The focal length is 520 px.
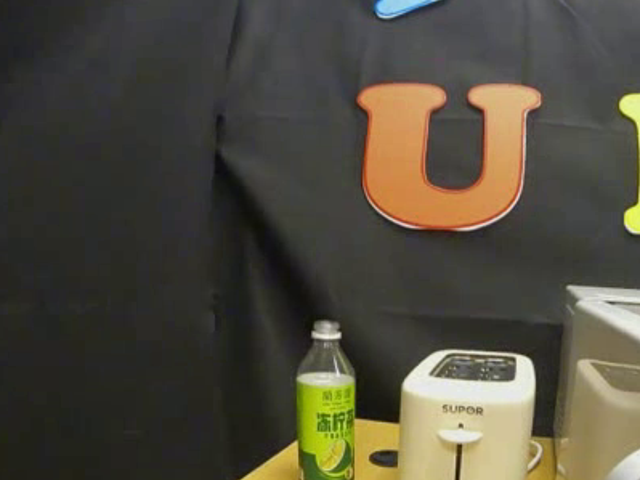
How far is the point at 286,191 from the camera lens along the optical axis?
0.90 m

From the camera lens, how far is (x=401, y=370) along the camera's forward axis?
2.595ft

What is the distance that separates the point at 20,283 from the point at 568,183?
854 millimetres

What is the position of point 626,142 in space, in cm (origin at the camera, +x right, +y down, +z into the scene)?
(49.6, -20.5, 73.5)

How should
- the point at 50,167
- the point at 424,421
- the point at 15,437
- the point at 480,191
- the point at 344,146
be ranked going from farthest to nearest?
1. the point at 344,146
2. the point at 480,191
3. the point at 50,167
4. the point at 15,437
5. the point at 424,421

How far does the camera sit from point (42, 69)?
0.68 meters

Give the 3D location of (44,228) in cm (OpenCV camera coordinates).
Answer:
(-41.1, -3.3, 68.3)

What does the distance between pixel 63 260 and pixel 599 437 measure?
0.72 meters

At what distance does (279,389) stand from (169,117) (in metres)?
0.57

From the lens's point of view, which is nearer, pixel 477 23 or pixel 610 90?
pixel 610 90

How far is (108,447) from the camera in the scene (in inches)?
27.74

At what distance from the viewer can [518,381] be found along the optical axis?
423mm

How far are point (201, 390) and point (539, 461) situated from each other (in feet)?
1.90

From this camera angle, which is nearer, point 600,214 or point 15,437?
point 15,437

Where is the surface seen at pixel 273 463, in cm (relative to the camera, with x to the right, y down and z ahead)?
(-6.5, 28.8, 54.4)

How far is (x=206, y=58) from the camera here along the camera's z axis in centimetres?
91.3

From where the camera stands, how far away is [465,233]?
796 millimetres

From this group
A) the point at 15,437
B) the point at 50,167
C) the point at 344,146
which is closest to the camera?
the point at 15,437

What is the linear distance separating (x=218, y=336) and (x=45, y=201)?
0.41m

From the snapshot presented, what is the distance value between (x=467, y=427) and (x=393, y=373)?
42.4cm

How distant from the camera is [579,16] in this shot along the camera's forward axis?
795 millimetres

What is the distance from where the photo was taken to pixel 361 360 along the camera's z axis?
2.680ft

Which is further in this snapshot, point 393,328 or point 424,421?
point 393,328
